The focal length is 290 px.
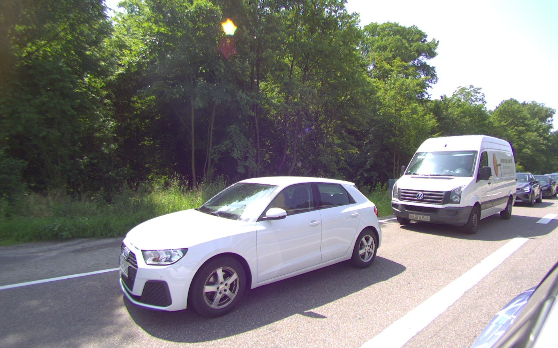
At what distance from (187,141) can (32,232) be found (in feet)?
35.0

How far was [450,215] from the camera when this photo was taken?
6.86 metres

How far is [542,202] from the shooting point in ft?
46.7

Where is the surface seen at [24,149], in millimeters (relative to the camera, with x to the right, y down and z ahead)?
(-8868, -725, 10213)

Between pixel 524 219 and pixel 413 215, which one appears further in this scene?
pixel 524 219

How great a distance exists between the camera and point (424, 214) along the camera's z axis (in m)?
7.25

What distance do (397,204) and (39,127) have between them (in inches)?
431

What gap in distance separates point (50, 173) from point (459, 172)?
42.6ft

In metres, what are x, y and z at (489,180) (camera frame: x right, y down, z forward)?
(5.76, 0.26, 7.76)

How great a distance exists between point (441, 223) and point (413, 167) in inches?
69.3

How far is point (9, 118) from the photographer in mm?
8877

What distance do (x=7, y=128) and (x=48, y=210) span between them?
3.26m

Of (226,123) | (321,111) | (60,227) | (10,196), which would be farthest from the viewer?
(321,111)

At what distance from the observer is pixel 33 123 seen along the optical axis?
28.6 feet

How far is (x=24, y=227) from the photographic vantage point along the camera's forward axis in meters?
6.27

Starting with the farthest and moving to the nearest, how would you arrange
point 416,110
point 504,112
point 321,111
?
point 504,112
point 416,110
point 321,111

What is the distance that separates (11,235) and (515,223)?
12.8 m

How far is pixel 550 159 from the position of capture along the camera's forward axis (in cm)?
7178

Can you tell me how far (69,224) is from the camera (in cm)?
634

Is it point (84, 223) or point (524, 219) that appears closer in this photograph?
point (84, 223)

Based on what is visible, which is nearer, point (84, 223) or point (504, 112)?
point (84, 223)

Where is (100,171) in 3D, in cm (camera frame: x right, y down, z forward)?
(-735, 2, 1215)

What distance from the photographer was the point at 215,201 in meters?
4.51
